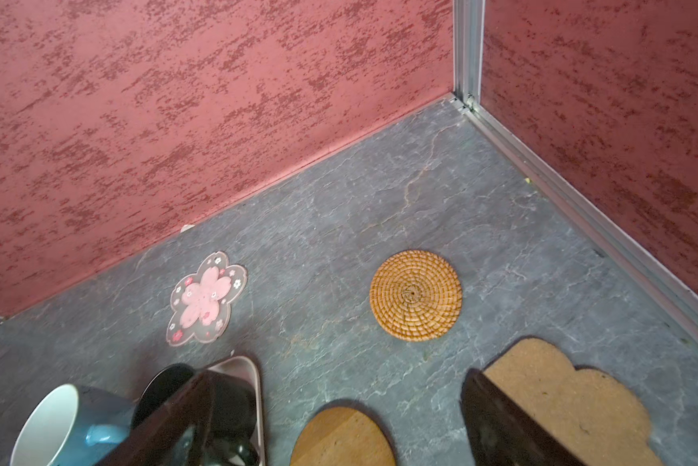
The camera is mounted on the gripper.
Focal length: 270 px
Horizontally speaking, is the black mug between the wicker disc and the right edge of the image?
no
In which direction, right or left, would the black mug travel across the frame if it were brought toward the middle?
right
